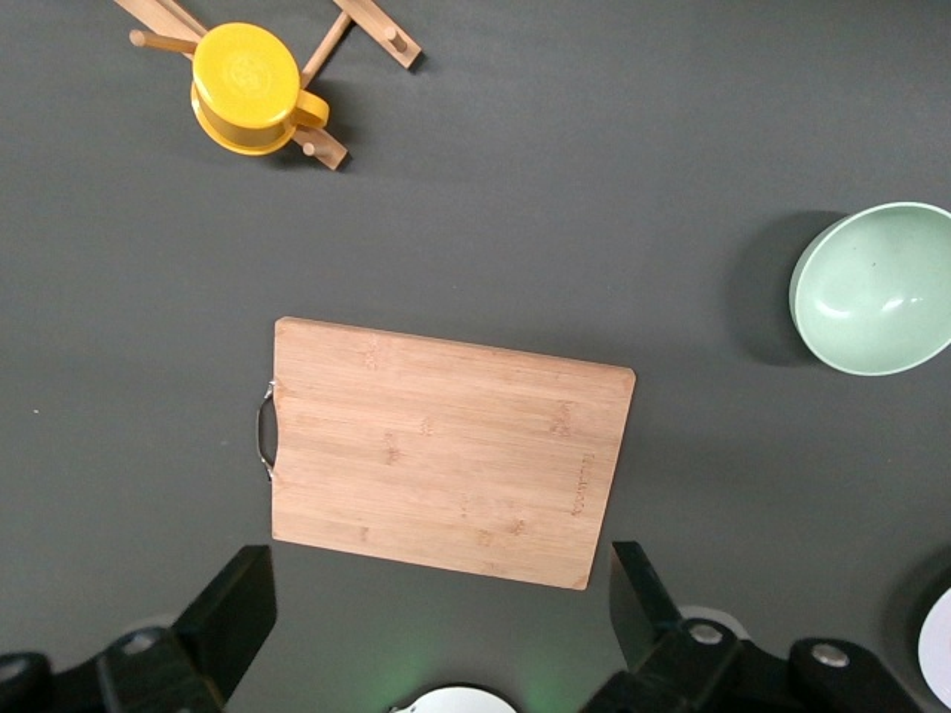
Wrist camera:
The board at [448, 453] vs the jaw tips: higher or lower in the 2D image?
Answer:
higher
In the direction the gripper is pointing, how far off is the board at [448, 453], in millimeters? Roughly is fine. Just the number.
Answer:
386
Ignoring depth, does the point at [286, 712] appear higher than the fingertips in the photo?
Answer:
no
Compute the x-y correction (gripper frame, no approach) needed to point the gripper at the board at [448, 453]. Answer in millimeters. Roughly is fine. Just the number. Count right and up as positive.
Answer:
[-21, -59]
